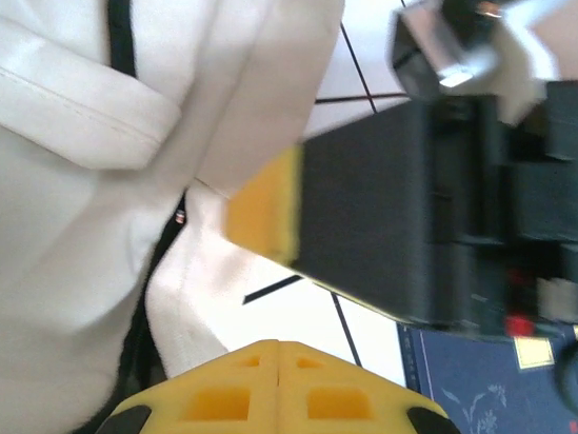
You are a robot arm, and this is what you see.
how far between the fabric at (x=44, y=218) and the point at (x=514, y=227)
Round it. 15 centimetres
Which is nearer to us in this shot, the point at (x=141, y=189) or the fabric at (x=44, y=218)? the fabric at (x=44, y=218)
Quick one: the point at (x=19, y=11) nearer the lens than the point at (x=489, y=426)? yes
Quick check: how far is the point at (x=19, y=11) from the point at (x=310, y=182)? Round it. 13 centimetres
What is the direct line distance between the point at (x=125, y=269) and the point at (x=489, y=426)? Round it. 24 centimetres
